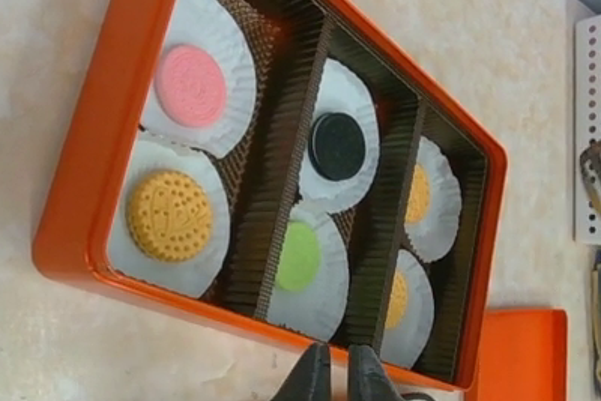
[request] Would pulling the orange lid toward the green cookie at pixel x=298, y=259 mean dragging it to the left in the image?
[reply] yes
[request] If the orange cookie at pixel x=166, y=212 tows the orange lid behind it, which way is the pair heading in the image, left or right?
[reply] left
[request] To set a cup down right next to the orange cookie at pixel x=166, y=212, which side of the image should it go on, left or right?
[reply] left
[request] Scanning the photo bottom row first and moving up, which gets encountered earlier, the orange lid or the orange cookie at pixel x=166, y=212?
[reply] the orange lid
